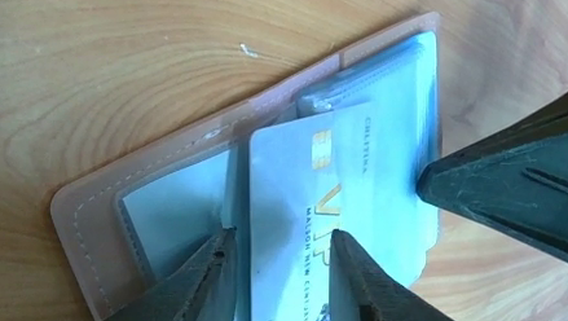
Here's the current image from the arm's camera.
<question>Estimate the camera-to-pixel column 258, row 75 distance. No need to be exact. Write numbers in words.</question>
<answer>One hundred fifty-six millimetres</answer>
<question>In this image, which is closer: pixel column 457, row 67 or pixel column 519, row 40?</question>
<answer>Pixel column 457, row 67</answer>
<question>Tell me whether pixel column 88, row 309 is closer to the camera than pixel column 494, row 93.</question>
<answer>Yes</answer>
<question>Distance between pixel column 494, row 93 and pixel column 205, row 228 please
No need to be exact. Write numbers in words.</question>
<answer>Two hundred six millimetres</answer>
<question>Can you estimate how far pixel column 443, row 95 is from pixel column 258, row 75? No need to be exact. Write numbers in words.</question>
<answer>One hundred twenty millimetres</answer>
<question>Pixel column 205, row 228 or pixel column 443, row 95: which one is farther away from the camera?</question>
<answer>Pixel column 443, row 95</answer>
